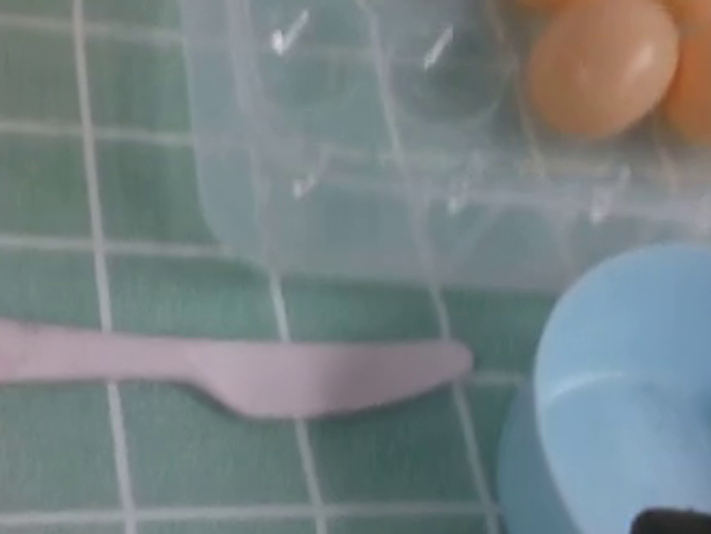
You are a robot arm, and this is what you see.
Report the depth value at the spot at pixel (69,171). Roughly is fine. Tell me briefly. 345 mm from the camera.
Please report the distance between the lens and the egg box seen at (312,60). Roughly is fine. Tell me briefly. 399 mm or so.
How far away from the viewer does the spot at pixel (77,383) sit? Roughly is fine. Tell me briefly. 310 mm from the camera.
Give an estimate of the distance between the egg box seen at (312,60) and the spot at pixel (77,383). Roughly is fine. Answer in a sentence. They're about 138 mm apart.
Are the camera and the spot at pixel (97,39) separated by more than 190 mm? Return a boolean. True
Distance from camera to the spot at pixel (33,88): does it exceed 220 mm? Return a boolean. True
What's the distance from my viewpoint to the spot at pixel (133,75)? Roughly is fine. Tell me briefly. Close to 372 mm.
